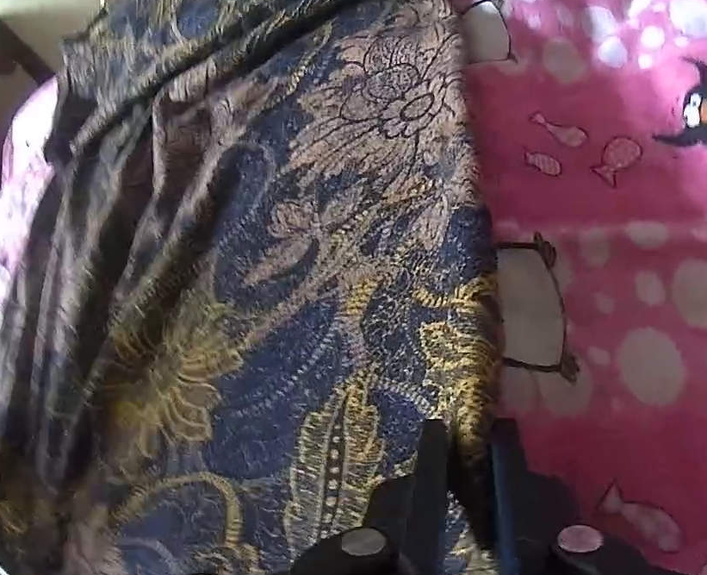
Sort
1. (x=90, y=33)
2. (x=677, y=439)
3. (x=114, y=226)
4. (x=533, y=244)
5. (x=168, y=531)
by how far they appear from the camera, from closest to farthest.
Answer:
(x=677, y=439), (x=533, y=244), (x=168, y=531), (x=114, y=226), (x=90, y=33)

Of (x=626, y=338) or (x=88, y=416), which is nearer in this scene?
(x=626, y=338)

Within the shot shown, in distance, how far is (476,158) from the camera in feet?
0.54

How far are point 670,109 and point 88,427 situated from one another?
295 millimetres

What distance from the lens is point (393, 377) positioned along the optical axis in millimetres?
146

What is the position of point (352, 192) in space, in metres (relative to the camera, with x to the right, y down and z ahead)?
(-0.001, -0.035, 0.196)

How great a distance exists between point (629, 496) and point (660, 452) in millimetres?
14

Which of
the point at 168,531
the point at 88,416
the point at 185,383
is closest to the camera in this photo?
the point at 168,531

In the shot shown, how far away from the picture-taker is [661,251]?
0.14m

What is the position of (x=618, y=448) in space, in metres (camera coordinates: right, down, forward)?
(0.065, 0.040, 0.115)

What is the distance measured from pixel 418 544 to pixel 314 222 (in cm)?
14.2

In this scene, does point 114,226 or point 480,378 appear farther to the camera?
point 114,226

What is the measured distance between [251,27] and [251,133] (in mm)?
83

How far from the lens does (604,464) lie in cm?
11.4

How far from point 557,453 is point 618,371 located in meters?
0.03

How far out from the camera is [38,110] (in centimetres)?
56.2

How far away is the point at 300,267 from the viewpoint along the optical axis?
0.636ft

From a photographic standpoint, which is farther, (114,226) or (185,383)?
(114,226)

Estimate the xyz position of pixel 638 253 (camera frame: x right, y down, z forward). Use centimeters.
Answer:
(8.2, -1.0, 13.7)

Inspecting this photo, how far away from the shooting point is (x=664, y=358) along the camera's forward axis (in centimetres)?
12.1

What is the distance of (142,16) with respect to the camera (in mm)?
381

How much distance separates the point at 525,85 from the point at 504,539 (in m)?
0.17

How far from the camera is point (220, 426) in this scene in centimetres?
18.4
